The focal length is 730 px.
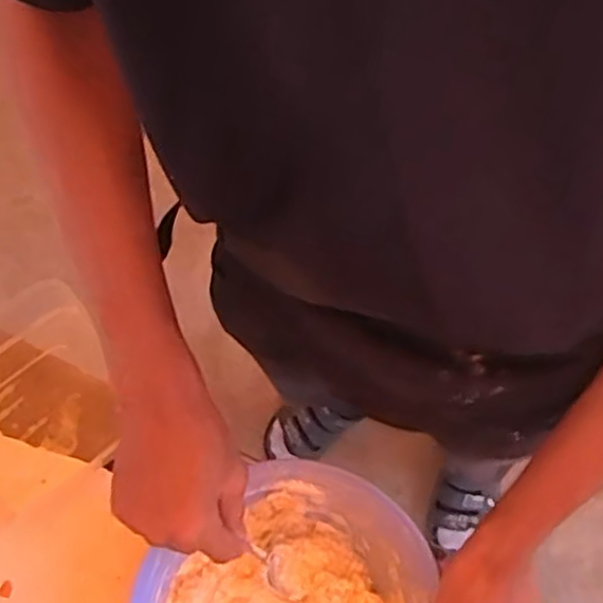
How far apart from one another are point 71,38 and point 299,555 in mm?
383

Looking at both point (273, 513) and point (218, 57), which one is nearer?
point (218, 57)

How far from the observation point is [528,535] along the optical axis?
16.90 inches

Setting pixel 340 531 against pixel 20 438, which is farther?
pixel 20 438

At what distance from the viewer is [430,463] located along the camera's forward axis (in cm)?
125.6

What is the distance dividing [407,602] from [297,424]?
0.72 m

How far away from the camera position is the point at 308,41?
0.26 meters

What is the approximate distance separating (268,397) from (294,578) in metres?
0.76

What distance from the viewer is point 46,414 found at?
2.063 ft

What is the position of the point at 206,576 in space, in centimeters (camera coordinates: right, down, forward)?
(-7.0, 20.4, 55.9)

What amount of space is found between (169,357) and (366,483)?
202 millimetres

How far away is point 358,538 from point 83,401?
10.10 inches

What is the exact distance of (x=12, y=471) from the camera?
0.62 metres

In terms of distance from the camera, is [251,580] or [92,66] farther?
[251,580]

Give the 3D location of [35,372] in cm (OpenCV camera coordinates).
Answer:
(-22.8, 6.1, 64.0)

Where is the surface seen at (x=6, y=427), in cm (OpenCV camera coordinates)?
(-24.7, 10.6, 62.9)

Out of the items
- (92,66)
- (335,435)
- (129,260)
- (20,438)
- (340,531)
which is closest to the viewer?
(92,66)

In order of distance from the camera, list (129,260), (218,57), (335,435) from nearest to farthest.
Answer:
(218,57) → (129,260) → (335,435)

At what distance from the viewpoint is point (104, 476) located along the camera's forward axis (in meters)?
0.62

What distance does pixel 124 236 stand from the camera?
1.348 ft

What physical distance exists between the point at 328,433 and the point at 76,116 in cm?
96.7

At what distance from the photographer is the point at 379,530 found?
562 millimetres

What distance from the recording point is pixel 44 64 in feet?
1.21
